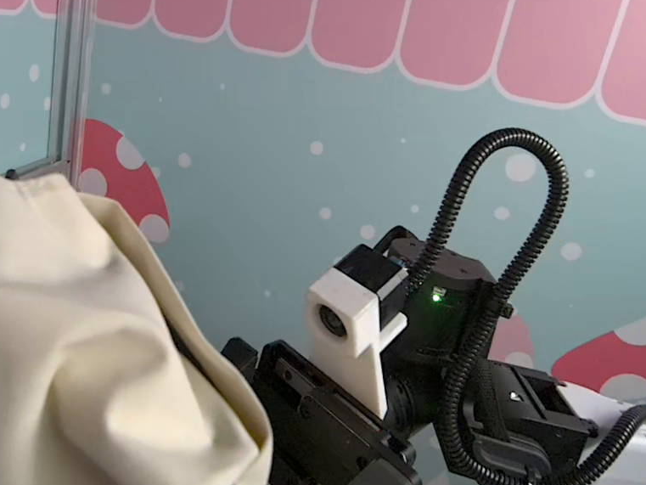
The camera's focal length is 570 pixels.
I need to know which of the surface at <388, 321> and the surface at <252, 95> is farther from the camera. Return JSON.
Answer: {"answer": "surface at <252, 95>"}
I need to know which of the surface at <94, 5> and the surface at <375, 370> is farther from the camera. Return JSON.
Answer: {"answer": "surface at <94, 5>"}
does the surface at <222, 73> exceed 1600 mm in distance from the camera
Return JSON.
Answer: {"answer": false}
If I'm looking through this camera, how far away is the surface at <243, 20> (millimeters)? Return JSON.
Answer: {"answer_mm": 702}
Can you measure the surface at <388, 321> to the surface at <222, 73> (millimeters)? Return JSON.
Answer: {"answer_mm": 508}
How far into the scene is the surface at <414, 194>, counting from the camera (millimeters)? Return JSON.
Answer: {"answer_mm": 749}
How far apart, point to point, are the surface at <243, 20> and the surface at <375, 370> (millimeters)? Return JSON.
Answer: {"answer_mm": 521}
